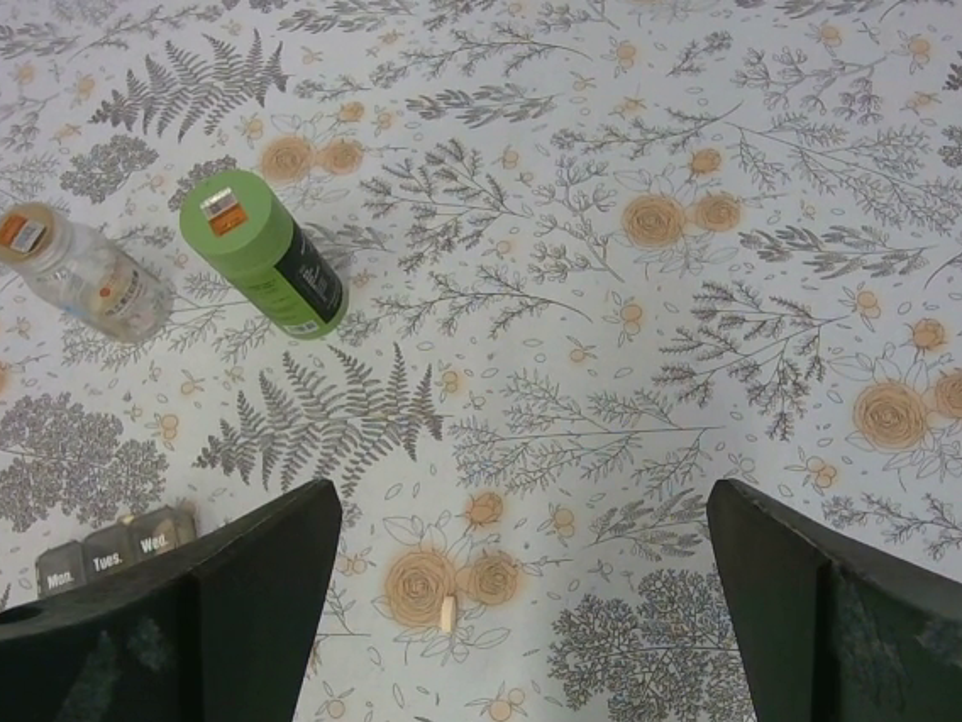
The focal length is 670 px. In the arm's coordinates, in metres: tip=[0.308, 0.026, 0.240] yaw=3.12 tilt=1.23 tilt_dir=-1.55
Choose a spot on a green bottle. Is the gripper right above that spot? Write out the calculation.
Green bottle: at (239, 227)
Where the gripper would land: (574, 596)
Gap right in the picture ≈ -0.154 m
Gap up in the picture ≈ 0.168 m
Picture right, in the arm's axes = (cos(yaw), sin(yaw)) = (cos(3.12), sin(3.12)) = (-1.000, 0.022)
Picture up, in the arm's axes = (-sin(yaw), cos(yaw)) = (-0.022, -1.000)
Move = gap right * picture right + gap up * picture up = -0.154 * (-1.000, 0.022) + 0.168 * (-0.022, -1.000) = (0.150, -0.171) m
Goal = tip + move = (0.308, 0.026) + (0.150, -0.171) = (0.458, -0.145) m
Length of the move = sqrt(0.150^2 + (-0.171)^2) = 0.227 m
Lined up (within 0.02 m)? 0.227 >= 0.02, so no
